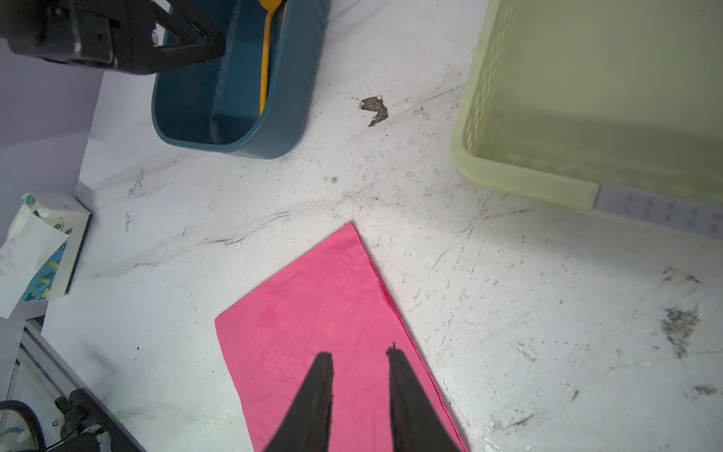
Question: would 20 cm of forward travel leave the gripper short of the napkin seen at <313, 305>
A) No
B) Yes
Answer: A

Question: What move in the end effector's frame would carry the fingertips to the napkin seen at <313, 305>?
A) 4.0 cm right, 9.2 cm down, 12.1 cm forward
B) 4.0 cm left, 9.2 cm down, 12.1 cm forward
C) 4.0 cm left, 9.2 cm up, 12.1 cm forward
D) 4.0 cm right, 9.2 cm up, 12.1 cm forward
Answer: B

